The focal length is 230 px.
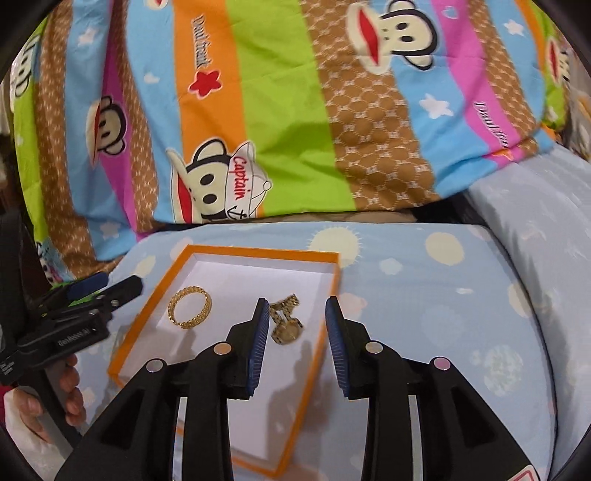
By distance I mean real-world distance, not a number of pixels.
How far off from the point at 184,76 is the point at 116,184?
34.2cm

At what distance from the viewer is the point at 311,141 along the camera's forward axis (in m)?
0.353

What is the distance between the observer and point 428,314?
18.2 cm

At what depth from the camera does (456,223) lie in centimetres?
30.5

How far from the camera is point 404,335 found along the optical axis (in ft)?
0.575

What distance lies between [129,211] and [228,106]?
1.233ft

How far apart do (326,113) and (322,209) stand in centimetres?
16.3

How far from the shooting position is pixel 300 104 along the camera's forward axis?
0.331 m

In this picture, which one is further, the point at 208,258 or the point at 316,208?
the point at 316,208

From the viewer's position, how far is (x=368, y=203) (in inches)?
13.70

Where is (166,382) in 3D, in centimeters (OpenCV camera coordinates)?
(-4.3, 4.4, 5.8)

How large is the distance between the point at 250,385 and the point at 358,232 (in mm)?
242

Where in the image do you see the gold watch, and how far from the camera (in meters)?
[286, 323], 0.195 meters

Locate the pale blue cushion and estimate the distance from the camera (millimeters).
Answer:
[424, 295], 197 millimeters

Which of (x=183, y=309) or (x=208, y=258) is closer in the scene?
(x=183, y=309)

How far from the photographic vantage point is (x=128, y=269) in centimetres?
34.0

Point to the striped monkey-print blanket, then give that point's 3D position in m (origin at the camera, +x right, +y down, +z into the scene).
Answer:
[280,111], at (-0.027, -0.235, 0.340)

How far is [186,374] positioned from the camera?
0.065 meters

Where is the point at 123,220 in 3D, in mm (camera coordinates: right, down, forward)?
(-470, -77, 487)

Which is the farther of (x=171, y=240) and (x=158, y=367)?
(x=171, y=240)
